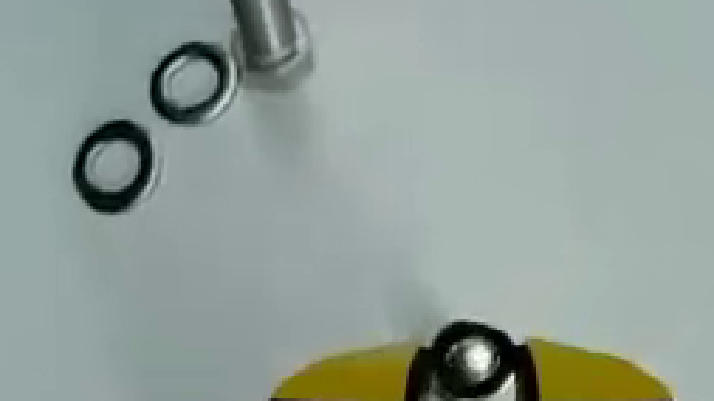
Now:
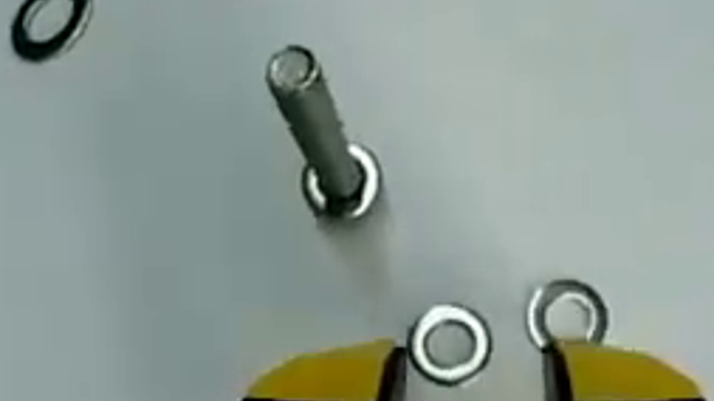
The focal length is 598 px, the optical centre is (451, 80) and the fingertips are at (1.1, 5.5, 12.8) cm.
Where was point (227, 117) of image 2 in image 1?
[303, 299]
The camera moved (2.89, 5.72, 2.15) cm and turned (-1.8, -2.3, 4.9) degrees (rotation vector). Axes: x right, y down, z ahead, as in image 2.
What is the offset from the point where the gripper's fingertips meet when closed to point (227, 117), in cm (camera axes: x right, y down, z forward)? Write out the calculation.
In image 1: (303, 299)
Lens distortion: too large to triangulate
Depth ≈ 15.8 cm
Right of the camera ≈ -6.2 cm
Down from the camera ≈ 1.0 cm
From the fingertips = (right, down, depth) − fingertips = (-6.2, 1.0, 15.8) − (1.1, 5.5, 12.8) = (-7.3, -4.5, 3.0) cm
Between the fingers? no
